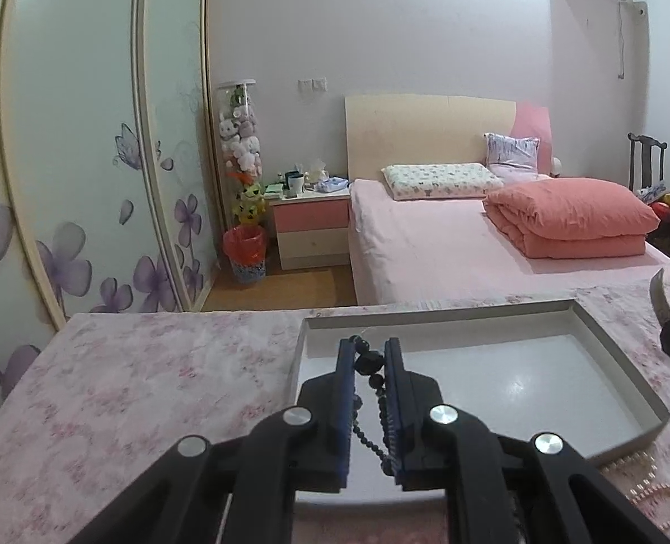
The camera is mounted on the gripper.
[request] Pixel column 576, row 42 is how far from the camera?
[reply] 1.709 meters or so.
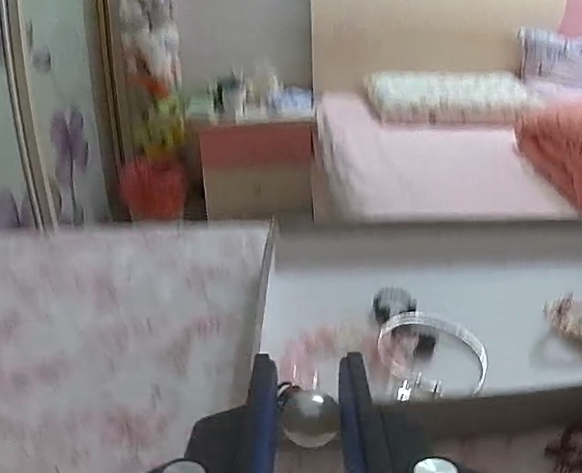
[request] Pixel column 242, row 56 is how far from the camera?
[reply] 2.246 meters or so.
